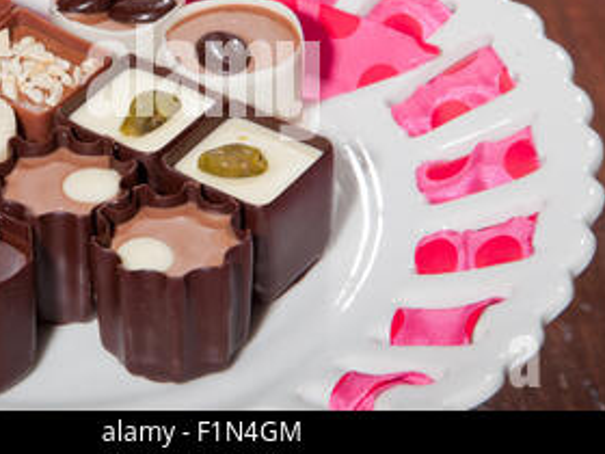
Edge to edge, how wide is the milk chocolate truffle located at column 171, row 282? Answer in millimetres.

The milk chocolate truffle located at column 171, row 282: about 27 mm.

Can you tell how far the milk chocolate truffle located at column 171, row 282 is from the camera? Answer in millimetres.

Close to 405 mm.

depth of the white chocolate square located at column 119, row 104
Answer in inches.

17.7 in from the camera.

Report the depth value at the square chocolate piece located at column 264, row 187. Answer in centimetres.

Close to 43.0 cm.

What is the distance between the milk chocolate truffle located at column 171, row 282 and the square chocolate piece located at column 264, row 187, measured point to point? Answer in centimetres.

My estimate is 3.3 cm.

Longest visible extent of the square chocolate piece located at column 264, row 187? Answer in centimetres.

3.3 cm, roughly.

